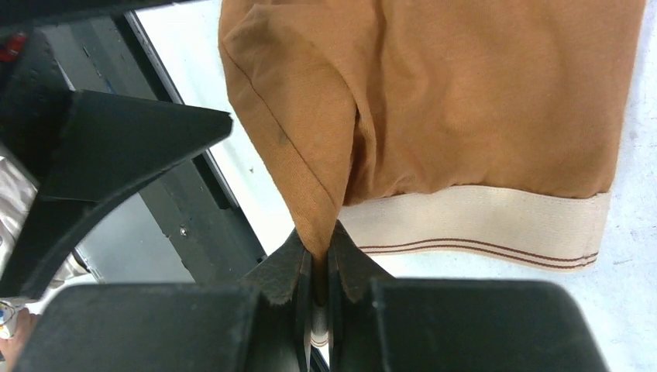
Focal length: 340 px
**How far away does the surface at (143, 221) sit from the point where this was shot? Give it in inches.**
16 in

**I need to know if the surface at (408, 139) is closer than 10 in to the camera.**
yes

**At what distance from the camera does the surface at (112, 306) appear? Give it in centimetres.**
3 cm

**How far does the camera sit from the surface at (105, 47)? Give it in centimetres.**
30 cm

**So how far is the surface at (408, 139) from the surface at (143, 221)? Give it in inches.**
15 in

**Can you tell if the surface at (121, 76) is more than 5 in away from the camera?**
yes

